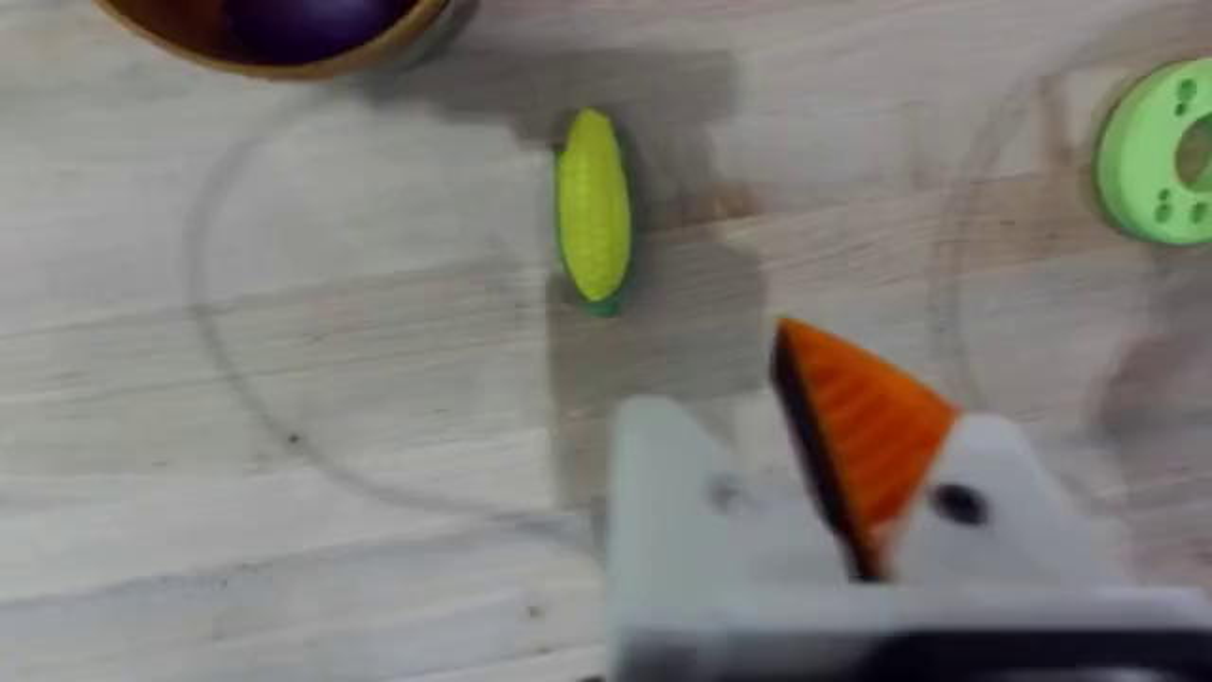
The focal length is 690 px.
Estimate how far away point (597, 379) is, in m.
0.357
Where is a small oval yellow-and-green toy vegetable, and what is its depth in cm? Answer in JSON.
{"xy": [591, 192], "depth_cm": 31.7}
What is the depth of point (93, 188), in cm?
32.5
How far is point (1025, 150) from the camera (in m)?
0.358
